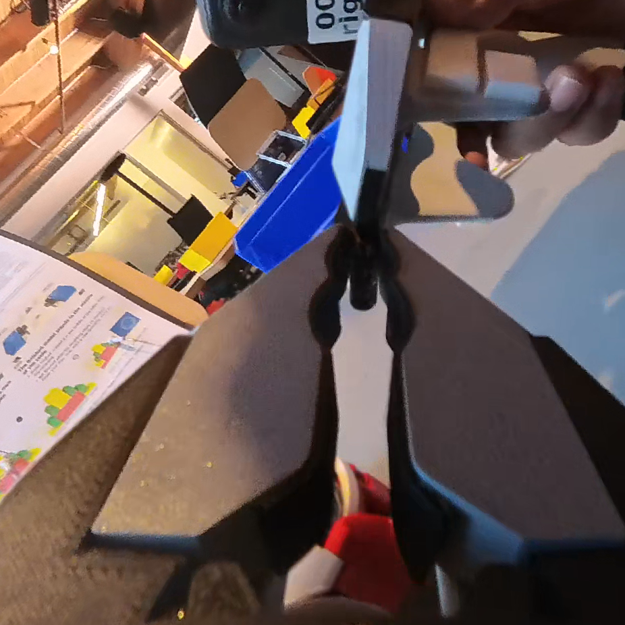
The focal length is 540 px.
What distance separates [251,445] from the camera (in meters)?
0.078

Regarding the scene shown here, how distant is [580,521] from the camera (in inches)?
2.53

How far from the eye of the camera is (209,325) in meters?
0.100

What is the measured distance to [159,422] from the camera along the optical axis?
8.2 centimetres

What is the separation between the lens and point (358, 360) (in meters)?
0.396

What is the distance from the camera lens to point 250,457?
76 millimetres

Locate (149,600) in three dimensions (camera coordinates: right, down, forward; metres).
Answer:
(-0.017, 0.031, 0.062)

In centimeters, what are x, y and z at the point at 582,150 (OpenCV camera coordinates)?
(16.5, -9.9, 31.1)

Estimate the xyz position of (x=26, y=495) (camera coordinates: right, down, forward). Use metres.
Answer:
(-0.035, 0.023, 0.074)

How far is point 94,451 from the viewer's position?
0.259 feet

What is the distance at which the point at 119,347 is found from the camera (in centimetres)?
69.6

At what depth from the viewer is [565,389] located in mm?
82
